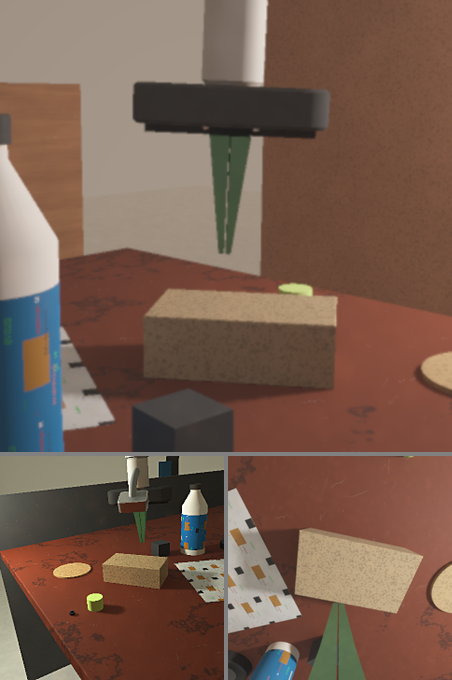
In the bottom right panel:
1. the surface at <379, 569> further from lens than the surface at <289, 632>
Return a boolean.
false
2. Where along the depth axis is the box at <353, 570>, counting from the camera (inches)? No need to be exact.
5 in
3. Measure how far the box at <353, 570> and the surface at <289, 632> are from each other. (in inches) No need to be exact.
8 in
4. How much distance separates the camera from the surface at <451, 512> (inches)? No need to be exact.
6 in
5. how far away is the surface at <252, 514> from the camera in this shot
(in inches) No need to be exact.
6 in
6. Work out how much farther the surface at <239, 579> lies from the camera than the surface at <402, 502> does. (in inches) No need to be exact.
2 in
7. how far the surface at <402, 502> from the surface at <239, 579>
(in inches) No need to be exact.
10 in
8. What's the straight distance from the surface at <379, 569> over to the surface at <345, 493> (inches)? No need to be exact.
4 in
